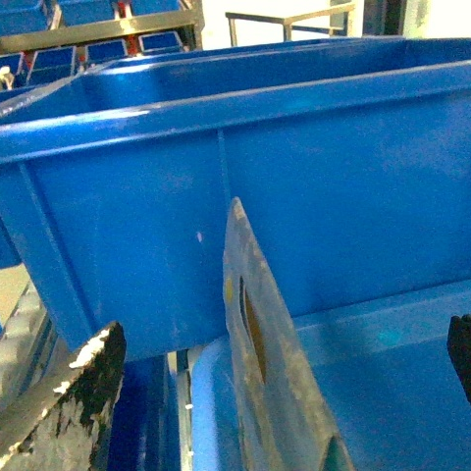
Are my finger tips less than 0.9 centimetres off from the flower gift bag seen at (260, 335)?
no
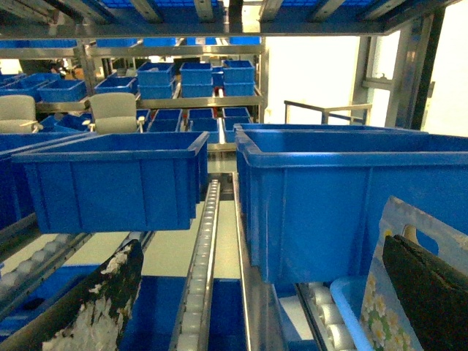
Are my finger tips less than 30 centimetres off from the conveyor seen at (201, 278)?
no
